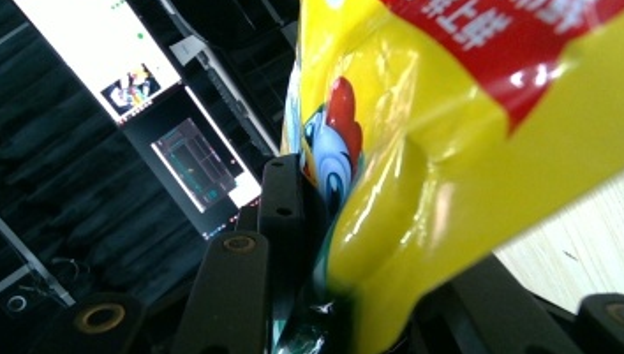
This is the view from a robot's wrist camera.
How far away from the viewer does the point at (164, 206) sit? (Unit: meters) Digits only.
2.15
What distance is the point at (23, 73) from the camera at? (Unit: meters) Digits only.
2.03
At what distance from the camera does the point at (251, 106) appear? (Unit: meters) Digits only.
1.31
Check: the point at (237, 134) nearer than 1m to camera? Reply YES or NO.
NO
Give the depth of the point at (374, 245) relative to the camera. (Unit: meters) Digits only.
0.07
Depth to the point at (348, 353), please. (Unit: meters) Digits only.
0.08
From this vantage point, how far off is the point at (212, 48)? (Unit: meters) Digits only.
1.25
